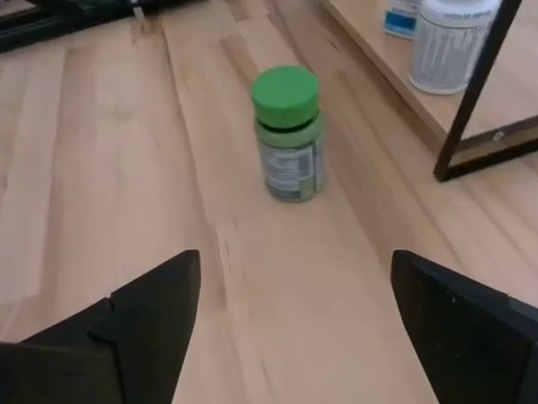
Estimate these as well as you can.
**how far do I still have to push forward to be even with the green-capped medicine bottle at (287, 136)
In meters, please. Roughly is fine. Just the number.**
0.15

